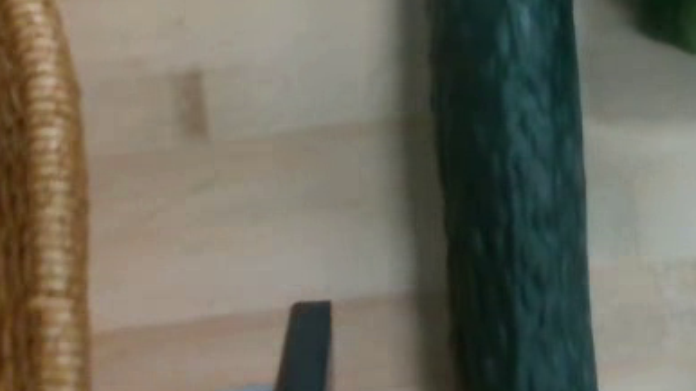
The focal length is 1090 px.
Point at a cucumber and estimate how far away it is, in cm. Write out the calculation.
Position in the image: (505, 72)
Opposite edges: (433, 113), (579, 103)
Size in the image = √((579 - 433)² + (113 - 103)²) = 146 px
Actual size ≈ 3.4 cm
Depth = focal length × actual size / size in the image = 1090 × 3.4 / 146 = 25.4 cm
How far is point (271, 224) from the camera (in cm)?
28.0
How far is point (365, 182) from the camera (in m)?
0.282
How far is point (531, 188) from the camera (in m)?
0.243
